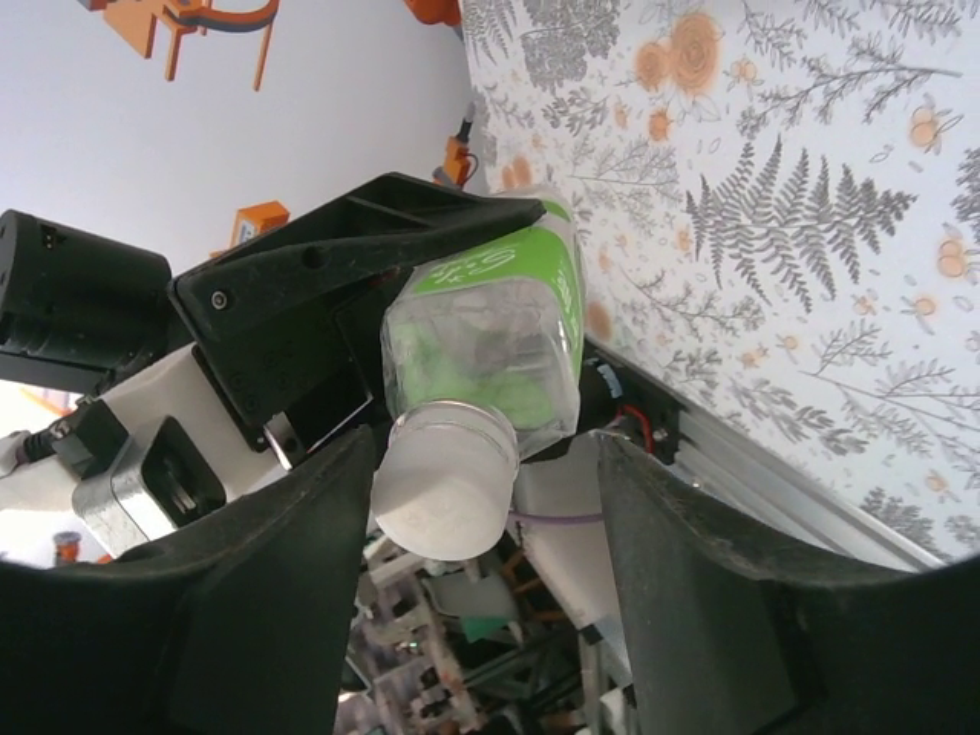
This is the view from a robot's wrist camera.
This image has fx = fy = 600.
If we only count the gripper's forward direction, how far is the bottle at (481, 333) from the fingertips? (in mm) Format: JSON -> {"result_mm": 33}
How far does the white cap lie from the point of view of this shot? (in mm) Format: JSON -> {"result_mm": 133}
